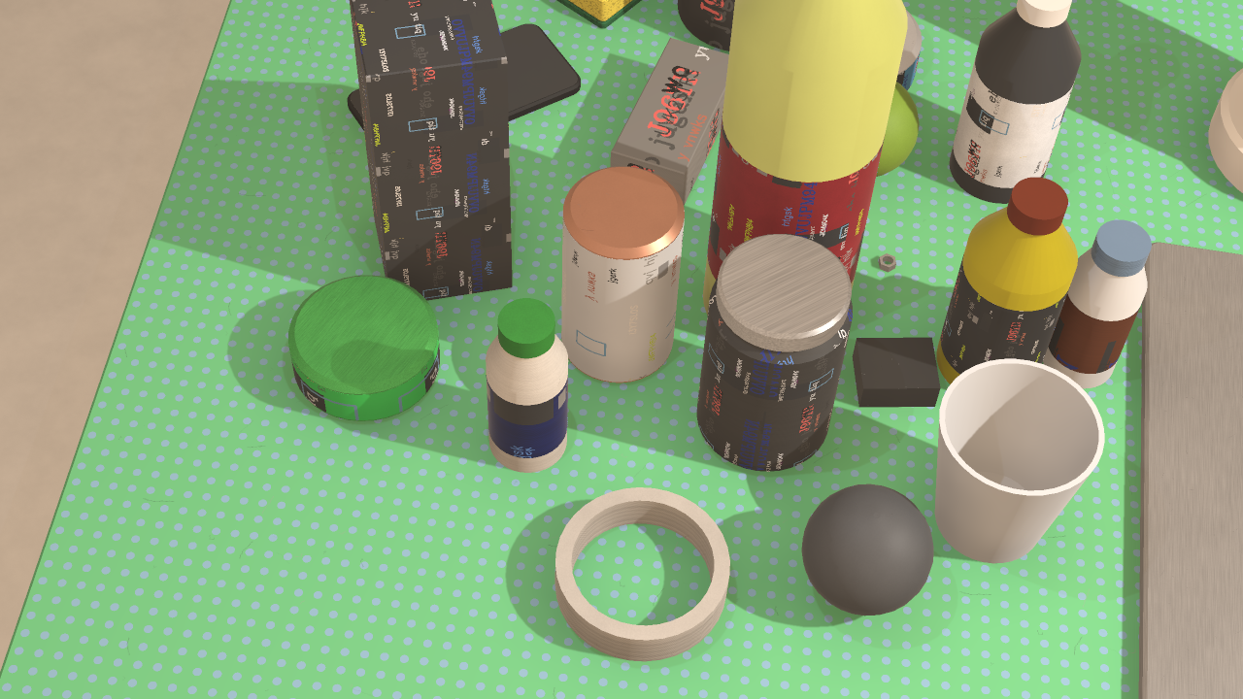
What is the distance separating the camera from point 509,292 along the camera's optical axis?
112.8cm

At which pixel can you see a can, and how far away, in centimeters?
[364, 348], 105.7 centimeters

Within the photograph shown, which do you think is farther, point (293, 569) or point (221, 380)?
point (221, 380)

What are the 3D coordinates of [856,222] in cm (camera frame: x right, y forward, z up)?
(13.0, 103.1, 7.0)

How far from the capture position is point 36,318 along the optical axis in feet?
7.110

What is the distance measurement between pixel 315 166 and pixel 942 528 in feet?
1.490

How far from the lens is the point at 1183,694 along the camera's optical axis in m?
0.970

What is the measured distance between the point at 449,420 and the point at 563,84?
0.268 meters

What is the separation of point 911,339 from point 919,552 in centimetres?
17.1

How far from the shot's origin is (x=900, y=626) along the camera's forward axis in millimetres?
1002

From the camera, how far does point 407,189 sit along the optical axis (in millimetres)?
1039

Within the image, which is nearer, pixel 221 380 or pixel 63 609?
pixel 63 609

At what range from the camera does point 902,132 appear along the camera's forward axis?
1.152 metres

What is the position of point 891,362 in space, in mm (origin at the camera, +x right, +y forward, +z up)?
(157, 1083, -8)

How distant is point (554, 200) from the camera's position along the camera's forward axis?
1.173 metres

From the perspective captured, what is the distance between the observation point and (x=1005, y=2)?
1.293 meters

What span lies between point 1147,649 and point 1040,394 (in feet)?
0.475
